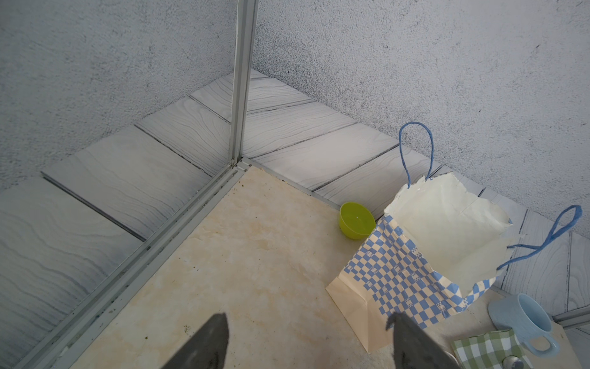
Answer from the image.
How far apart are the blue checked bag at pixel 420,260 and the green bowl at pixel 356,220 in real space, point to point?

Going straight from the blue checked bag at pixel 420,260 to the green bowl at pixel 356,220 covers 35.6 cm.

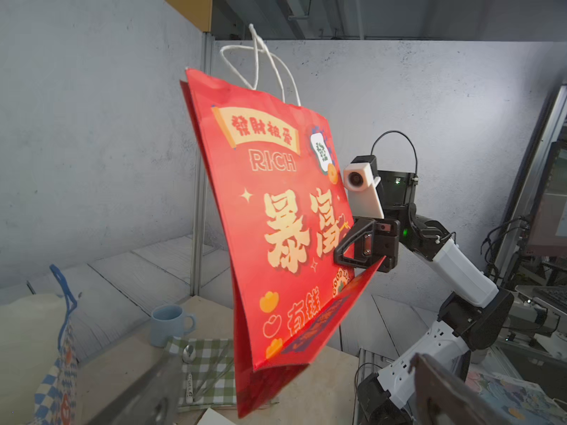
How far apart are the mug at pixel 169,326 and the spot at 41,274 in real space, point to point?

Going straight from the mug at pixel 169,326 to the spot at 41,274 covers 31.9 cm.

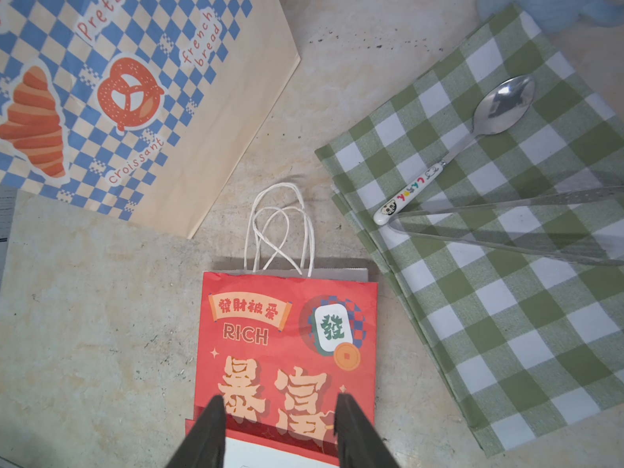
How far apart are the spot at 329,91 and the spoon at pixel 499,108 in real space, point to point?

Going straight from the spot at 329,91 to the spoon at pixel 499,108 covers 17.5 cm.

